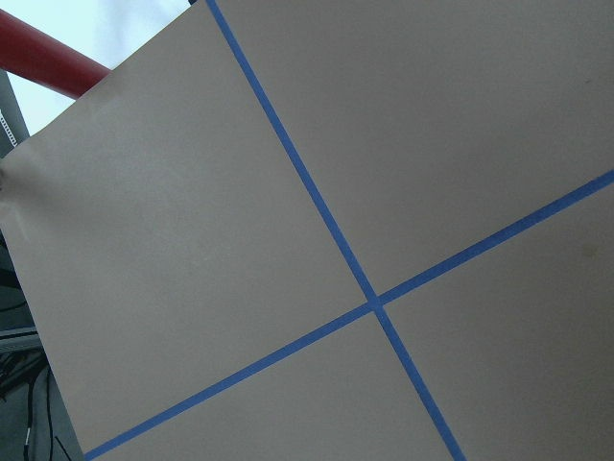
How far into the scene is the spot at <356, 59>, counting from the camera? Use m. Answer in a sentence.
I'd estimate 0.449 m.
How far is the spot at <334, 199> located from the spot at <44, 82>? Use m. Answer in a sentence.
The distance is about 0.408 m.
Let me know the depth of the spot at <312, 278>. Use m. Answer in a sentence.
The depth is 0.448 m.
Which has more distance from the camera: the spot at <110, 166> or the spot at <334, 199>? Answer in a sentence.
The more distant is the spot at <110, 166>.
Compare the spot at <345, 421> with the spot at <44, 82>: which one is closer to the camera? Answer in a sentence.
I'd say the spot at <345, 421>.
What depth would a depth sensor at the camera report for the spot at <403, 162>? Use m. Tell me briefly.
Depth: 0.427 m.
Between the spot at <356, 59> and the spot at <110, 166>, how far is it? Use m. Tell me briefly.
roughly 0.313 m
